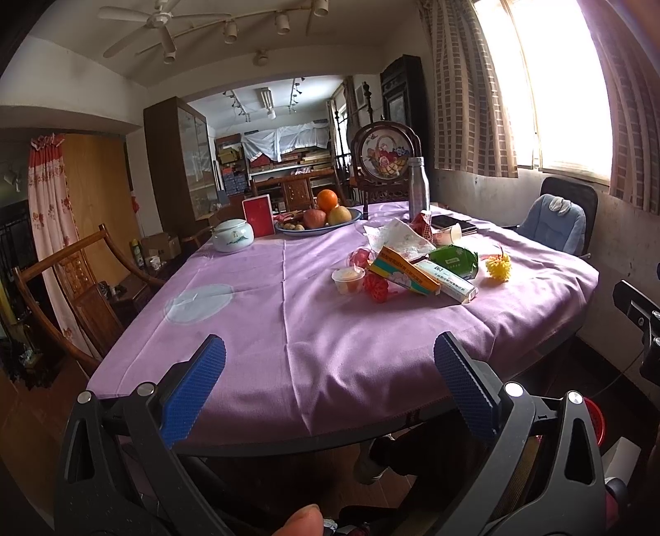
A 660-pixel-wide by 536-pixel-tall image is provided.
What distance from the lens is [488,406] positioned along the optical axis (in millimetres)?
64

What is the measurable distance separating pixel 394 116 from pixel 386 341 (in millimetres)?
2507

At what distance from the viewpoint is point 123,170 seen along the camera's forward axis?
1.827m

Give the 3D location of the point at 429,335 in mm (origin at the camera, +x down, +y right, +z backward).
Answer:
(87, 120, -285)

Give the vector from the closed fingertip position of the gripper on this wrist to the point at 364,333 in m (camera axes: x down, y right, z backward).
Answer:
(0.053, 0.043, -0.184)

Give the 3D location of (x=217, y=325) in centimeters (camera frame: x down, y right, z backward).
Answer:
(9.6, -17.8, -36.1)

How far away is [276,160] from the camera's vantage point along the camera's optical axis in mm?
4695

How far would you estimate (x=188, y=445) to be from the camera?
18.8 cm

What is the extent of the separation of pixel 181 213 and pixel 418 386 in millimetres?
2848

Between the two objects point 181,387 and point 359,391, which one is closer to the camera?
point 181,387

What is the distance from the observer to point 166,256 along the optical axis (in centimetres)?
216.3

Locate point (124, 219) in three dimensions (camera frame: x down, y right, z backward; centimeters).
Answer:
(-44.6, -205.9, -188.8)

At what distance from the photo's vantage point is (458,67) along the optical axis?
3.785ft

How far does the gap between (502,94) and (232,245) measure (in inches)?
61.32

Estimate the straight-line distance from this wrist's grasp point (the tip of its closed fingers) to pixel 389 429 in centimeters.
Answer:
16.8

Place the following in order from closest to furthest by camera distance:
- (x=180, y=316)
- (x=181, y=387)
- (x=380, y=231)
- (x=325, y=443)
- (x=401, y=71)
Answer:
(x=181, y=387)
(x=325, y=443)
(x=180, y=316)
(x=380, y=231)
(x=401, y=71)

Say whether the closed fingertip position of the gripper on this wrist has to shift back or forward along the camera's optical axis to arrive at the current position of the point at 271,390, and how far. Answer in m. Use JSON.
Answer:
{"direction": "forward", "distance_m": 0.099}

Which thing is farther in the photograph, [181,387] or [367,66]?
[367,66]

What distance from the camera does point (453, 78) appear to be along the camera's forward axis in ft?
3.986

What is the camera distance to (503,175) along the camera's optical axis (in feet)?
3.796

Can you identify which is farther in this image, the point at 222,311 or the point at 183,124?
the point at 183,124

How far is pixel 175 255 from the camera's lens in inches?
87.60

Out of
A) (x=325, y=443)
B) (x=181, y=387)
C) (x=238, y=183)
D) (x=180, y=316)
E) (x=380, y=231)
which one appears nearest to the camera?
(x=181, y=387)

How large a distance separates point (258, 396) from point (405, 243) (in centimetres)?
35.2

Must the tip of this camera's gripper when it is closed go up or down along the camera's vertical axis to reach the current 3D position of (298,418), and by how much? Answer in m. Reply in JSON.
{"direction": "down", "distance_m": 0.110}

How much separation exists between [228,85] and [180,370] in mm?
3042

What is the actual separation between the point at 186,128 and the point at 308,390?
3.142 metres
